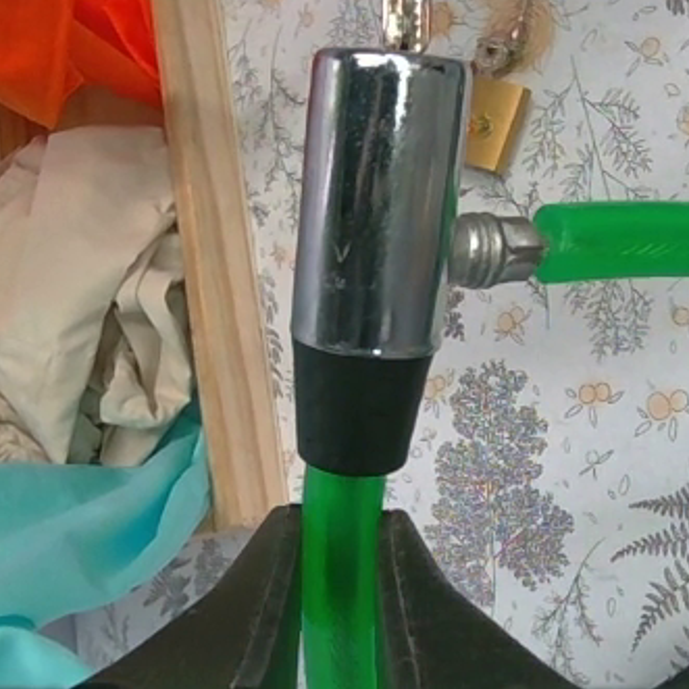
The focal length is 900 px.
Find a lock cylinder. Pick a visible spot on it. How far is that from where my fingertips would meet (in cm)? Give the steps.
Where the fingertips would meet: at (340, 524), depth ~ 14.9 cm
Lock cylinder: at (390, 94), depth ~ 11.1 cm
Forward = object depth - fingertip depth = 11.1 - 14.9 = -3.8 cm
Right of the fingertips ~ 0.7 cm
Down from the fingertips ~ -5.8 cm
Distance = sqrt(forward**2 + right**2 + down**2) = sqrt((-3.8)**2 + 0.7**2 + (-5.8)**2) = 7.0 cm
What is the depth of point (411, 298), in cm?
12.1
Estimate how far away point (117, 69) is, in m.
0.56
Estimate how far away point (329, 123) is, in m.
0.12
